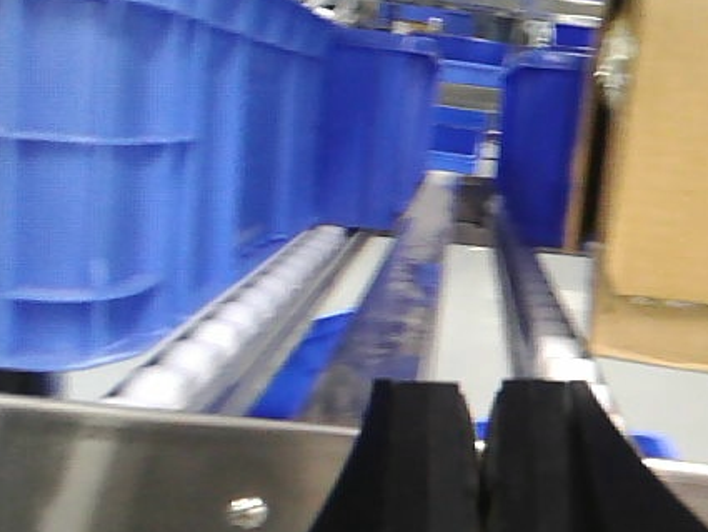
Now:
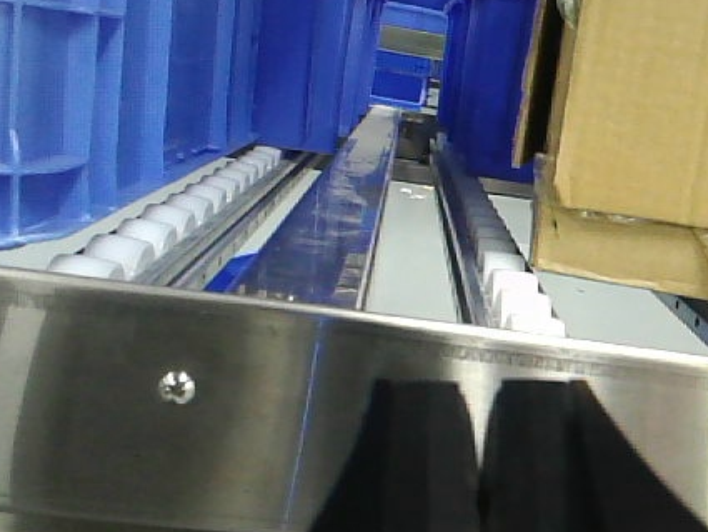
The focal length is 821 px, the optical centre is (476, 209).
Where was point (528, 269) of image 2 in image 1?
[586, 355]
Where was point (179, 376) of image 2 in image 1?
[246, 501]
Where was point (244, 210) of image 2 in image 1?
[307, 296]
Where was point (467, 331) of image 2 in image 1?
hidden
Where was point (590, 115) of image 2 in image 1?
[640, 205]
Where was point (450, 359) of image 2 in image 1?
hidden
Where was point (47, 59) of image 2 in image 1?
[127, 188]
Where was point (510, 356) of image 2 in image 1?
hidden
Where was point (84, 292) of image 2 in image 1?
[163, 426]
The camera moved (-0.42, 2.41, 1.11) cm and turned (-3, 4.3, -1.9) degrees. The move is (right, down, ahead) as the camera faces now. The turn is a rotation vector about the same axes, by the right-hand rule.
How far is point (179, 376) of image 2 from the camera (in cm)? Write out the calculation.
Same point in image 1: (246, 501)
Lens distortion: small
Without the rotation = (246, 501) rotated by (3, -4.3, 1.9) degrees = (174, 451)
Disparity in y = 451 - 376 = 75 px
Pixels from centre = 451 - 209 = 242 px
Depth = (focal length × move down - pixels from centre × move ahead) / disparity = (821 × 2.41 - 242 × 1.11) / 75 = (1978.61 - 268.62) / 75 = 1709.99 / 75 = 22.8 cm
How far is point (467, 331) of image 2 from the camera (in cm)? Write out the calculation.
Same point in image 1: hidden, so can't triangulate
Depth ≈ 23.6 cm
